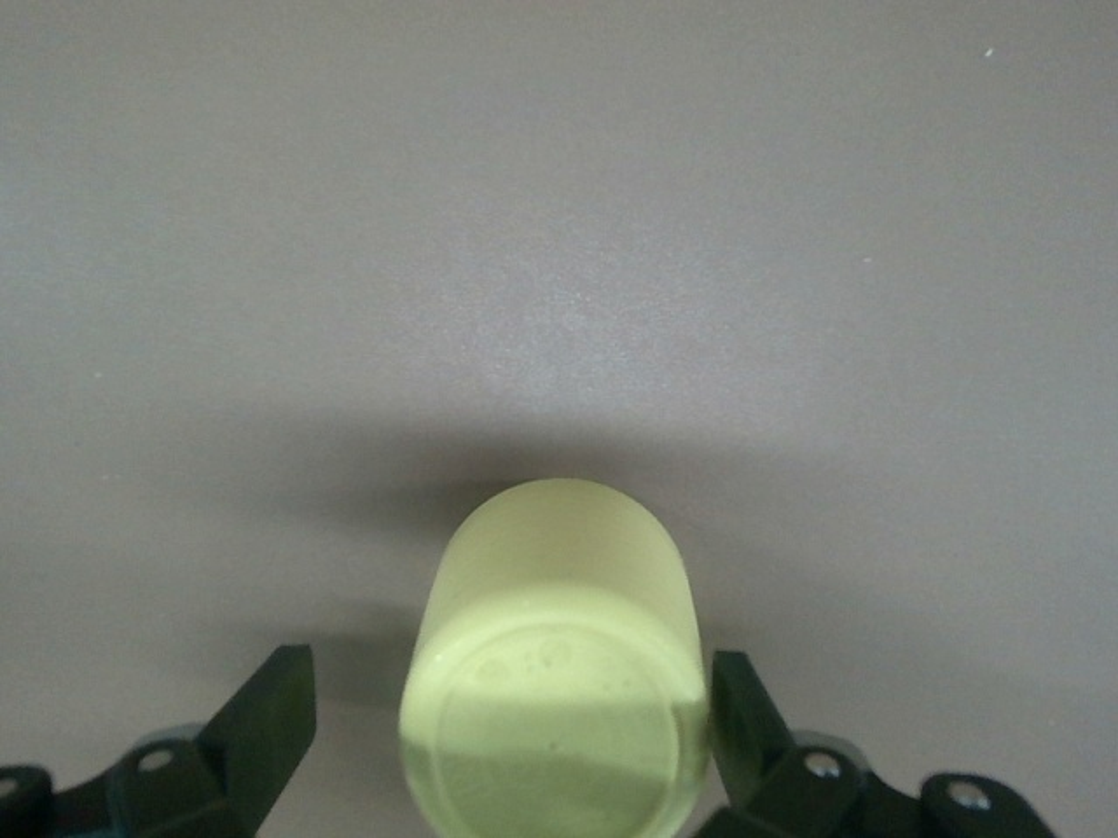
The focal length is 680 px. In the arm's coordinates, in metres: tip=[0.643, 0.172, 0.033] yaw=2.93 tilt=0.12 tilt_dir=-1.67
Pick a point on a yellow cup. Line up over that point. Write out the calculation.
Yellow cup: at (552, 714)
Going straight down, the gripper lands at: (518, 667)
Error right in the picture ~ 0.009 m
Error up in the picture ~ 0.008 m (as if seen from straight overhead; perspective puts the point's pixel below the landing spot)
Picture right, in the arm's axes = (cos(yaw), sin(yaw)) = (cos(2.93), sin(2.93)) = (-0.978, 0.210)
Picture up, in the arm's axes = (-sin(yaw), cos(yaw)) = (-0.210, -0.978)
Move = error right * picture right + error up * picture up = 0.009 * (-0.978, 0.210) + 0.008 * (-0.210, -0.978) = (-0.010, -0.006) m
Goal = tip + move = (0.643, 0.172) + (-0.010, -0.006) = (0.633, 0.166) m
Distance to move = sqrt((-0.010)**2 + (-0.006)**2) = 0.012 m
Already lined up (within 0.02 m)? 0.012 < 0.02, so yes
